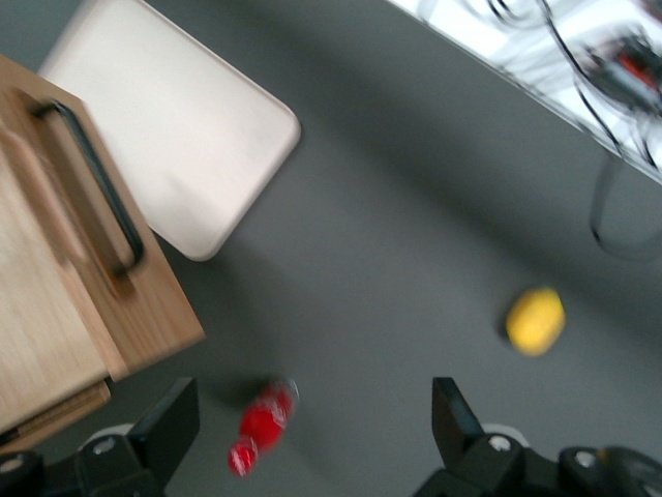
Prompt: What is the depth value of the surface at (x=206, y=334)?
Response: approx. 60.9 cm

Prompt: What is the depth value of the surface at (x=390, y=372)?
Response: approx. 58.3 cm

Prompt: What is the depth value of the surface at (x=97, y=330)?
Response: approx. 27.8 cm

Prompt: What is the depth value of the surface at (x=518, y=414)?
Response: approx. 56.3 cm

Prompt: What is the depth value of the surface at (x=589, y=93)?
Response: approx. 54.8 cm

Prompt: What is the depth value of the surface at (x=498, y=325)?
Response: approx. 56.4 cm

